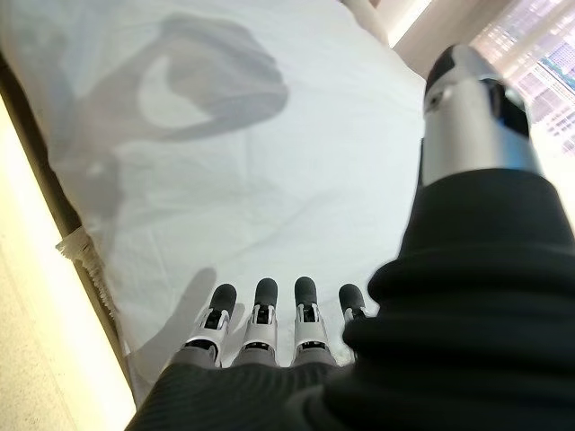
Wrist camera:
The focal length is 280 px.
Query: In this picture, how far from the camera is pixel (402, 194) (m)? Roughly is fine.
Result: 0.35
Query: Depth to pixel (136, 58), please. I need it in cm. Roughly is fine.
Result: 30
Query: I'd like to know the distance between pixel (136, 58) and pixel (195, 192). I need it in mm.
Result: 160
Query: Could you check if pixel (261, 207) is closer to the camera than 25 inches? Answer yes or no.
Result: Yes
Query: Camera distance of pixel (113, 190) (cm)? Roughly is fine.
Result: 29
